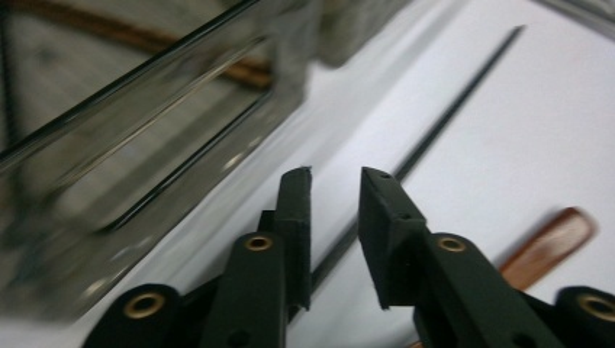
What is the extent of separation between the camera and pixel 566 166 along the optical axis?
0.548ft

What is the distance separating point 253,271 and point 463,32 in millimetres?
218

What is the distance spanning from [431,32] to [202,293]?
21.1cm

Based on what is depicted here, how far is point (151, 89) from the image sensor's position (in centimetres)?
8.0

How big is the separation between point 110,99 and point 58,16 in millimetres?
168

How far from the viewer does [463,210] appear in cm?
15.2

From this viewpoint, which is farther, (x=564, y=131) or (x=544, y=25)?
(x=544, y=25)

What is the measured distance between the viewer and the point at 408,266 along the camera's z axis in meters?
0.076

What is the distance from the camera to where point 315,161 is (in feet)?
0.520

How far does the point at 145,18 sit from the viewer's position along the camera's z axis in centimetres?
19.2

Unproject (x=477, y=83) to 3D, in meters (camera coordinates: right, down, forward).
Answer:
(0.103, -0.055, 0.189)

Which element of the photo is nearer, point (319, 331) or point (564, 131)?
point (319, 331)

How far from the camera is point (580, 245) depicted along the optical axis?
5.66 inches

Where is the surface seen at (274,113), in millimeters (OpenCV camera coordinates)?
(-16, -29, 151)

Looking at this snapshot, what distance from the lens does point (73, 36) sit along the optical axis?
7.14 inches

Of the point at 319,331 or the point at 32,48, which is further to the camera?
the point at 32,48

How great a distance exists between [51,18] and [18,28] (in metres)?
0.018

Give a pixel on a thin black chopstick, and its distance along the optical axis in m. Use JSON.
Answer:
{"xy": [435, 131], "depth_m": 0.172}
